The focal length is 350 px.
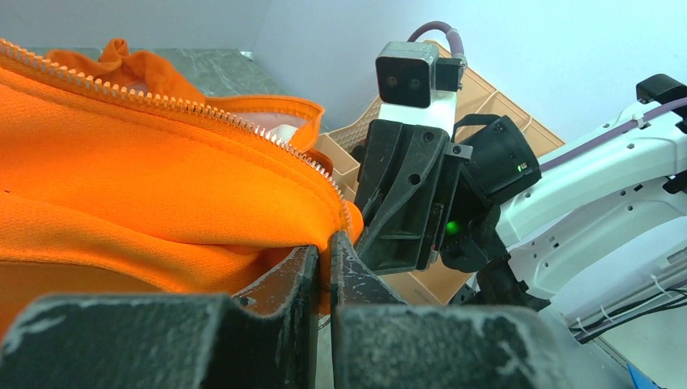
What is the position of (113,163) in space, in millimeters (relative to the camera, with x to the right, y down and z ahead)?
(-78, -11, 117)

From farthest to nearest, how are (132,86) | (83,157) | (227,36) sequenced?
(227,36) → (132,86) → (83,157)

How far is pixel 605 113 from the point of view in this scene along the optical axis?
1.979ft

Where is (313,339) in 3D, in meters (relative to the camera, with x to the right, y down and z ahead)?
(-0.008, 0.039, 0.094)

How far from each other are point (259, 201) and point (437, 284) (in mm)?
463

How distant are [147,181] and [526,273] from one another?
0.452 meters

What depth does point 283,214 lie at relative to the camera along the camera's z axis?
125 mm

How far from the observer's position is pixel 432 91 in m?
0.254

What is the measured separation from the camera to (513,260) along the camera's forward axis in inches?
18.12

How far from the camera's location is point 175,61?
677 mm

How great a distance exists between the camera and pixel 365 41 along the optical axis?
2.490ft

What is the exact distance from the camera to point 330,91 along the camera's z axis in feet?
2.755

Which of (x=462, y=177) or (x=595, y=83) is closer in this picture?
(x=462, y=177)

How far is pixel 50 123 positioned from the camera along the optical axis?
0.112 m

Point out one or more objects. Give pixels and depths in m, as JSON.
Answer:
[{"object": "zipper teeth", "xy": [202, 113], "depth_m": 0.122}, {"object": "fabric", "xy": [162, 186], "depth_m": 0.118}]

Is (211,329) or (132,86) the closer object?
(211,329)

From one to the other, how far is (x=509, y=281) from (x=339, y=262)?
426 millimetres

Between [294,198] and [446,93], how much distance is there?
0.591ft
